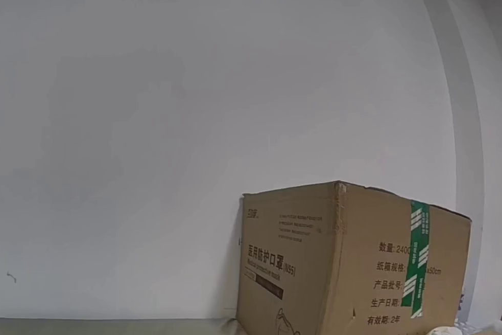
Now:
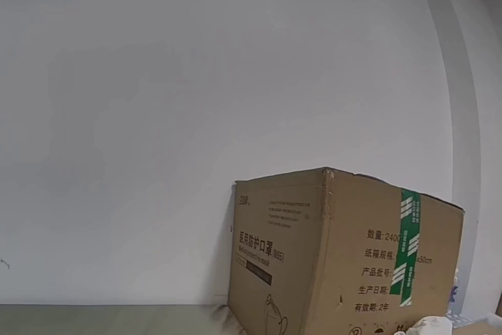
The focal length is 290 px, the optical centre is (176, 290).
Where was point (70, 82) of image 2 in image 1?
[77, 95]
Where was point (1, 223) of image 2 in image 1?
[8, 236]
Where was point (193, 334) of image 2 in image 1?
out of view
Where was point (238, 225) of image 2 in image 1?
[247, 239]
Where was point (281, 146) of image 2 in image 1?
[288, 159]
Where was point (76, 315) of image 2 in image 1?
[85, 329]
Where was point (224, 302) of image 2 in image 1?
[233, 316]
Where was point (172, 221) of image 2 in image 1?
[180, 235]
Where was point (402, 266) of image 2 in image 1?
[412, 277]
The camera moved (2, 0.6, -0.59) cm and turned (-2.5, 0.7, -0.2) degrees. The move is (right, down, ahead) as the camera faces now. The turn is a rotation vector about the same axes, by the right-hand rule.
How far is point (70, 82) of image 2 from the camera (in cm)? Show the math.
Same point in image 1: (77, 95)
Lens distortion: too large to triangulate
Depth by eye ≈ 87.8 cm
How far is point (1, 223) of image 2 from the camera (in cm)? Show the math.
Same point in image 1: (8, 236)
Lens distortion: too large to triangulate
Depth by eye ≈ 101.0 cm
